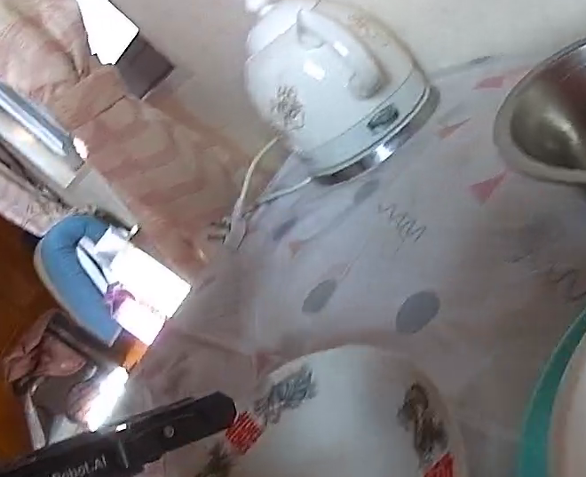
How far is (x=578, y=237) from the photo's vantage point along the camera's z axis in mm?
264

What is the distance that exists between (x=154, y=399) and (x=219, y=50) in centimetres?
50.4

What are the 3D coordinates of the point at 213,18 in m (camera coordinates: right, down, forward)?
(-0.116, -0.309, 0.709)

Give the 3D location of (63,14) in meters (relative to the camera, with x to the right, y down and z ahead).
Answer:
(-0.321, -0.332, 0.674)

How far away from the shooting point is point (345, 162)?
512 mm

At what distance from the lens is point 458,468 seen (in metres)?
0.179

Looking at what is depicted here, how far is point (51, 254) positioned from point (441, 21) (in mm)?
1480

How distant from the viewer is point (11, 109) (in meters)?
1.715

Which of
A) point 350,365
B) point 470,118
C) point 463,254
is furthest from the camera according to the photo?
point 470,118

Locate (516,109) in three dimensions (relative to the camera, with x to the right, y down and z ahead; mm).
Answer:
(127, -84, 305)

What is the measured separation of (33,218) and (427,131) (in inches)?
71.00

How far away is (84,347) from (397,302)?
3.652 feet

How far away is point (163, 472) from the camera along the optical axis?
38.9cm

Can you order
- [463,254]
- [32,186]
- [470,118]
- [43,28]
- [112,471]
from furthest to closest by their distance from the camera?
[32,186]
[43,28]
[470,118]
[463,254]
[112,471]

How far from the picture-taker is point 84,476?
7.10 inches

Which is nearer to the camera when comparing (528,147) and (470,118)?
(528,147)

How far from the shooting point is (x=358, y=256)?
40.5cm

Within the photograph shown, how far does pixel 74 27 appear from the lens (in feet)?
2.231

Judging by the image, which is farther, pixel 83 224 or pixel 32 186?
pixel 32 186

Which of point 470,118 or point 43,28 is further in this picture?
point 43,28

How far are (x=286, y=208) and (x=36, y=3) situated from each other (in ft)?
1.595

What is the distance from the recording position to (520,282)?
271 mm

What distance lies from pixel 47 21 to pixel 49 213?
1.400 meters
